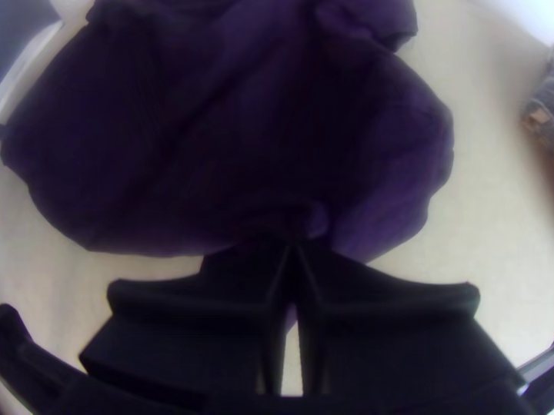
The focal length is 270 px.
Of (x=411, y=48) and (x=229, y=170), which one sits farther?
(x=411, y=48)

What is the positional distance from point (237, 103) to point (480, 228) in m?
0.201

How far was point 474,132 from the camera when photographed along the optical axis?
0.170 m

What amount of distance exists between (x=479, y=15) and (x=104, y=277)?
0.541 metres

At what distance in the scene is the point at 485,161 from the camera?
0.162m

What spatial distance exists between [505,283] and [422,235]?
3.32 inches

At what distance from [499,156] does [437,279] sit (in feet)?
0.397

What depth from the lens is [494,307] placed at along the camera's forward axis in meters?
0.131

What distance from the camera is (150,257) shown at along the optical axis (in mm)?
173

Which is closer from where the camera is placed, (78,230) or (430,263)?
(430,263)

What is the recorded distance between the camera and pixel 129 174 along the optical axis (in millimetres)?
181

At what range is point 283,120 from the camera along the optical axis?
17.5cm

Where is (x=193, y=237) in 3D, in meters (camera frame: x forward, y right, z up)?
(0.166, -0.054, -0.020)

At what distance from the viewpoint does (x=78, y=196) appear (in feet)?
0.603

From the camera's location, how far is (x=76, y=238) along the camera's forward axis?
0.590 feet

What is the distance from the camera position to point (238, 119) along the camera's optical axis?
0.178m

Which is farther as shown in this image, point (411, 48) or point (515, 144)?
point (411, 48)

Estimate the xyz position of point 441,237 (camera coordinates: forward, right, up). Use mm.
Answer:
(154, 110, -23)

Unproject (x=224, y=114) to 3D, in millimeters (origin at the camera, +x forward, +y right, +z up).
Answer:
(179, -39, 66)

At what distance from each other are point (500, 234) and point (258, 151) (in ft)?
0.626
